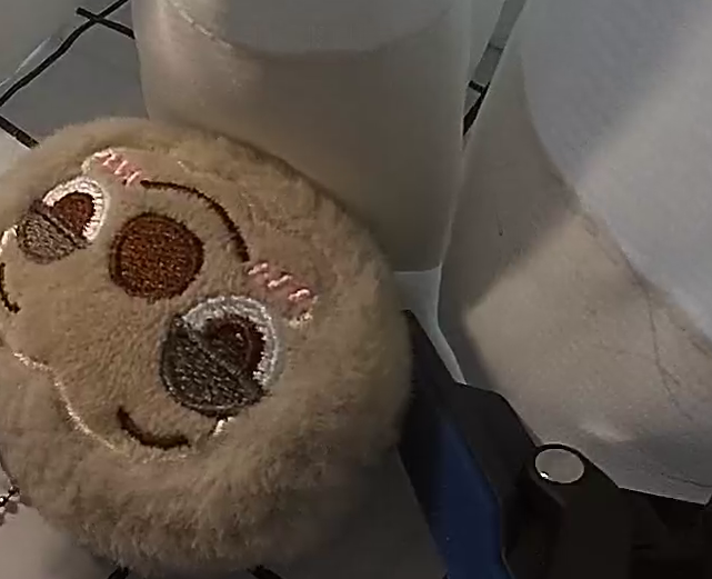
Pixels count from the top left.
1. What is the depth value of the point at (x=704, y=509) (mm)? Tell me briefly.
Close to 84 mm.
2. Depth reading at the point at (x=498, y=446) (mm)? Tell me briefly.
That's 93 mm.
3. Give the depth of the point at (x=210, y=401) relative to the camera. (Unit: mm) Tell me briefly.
Roughly 93 mm from the viewpoint.
